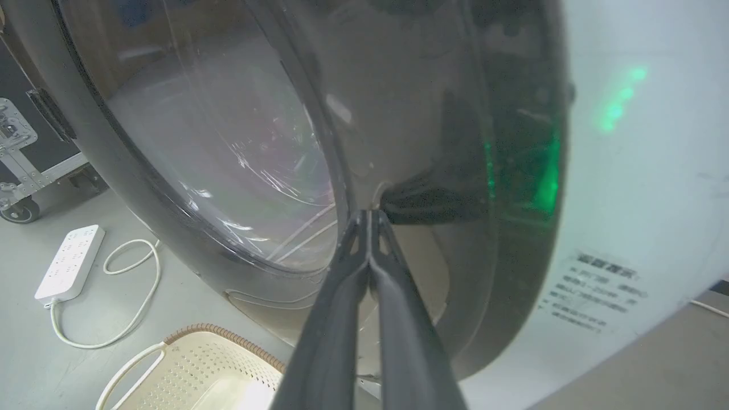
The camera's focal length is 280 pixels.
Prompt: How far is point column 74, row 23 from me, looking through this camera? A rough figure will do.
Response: Maybe 23 cm.

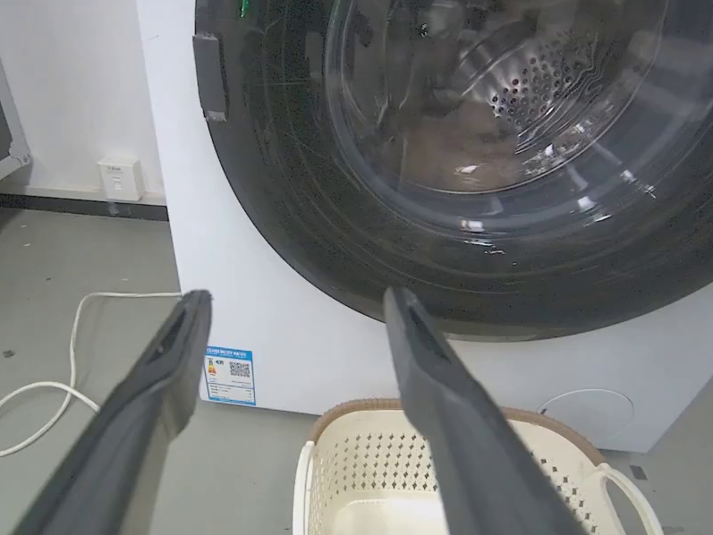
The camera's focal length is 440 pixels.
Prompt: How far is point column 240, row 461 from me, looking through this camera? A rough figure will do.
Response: Maybe 57 cm.

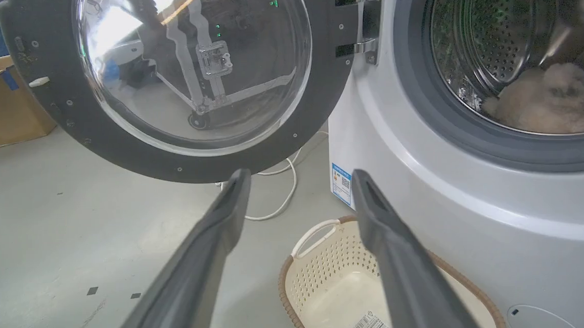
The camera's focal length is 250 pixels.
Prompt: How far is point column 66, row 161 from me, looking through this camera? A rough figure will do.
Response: Maybe 111 cm.

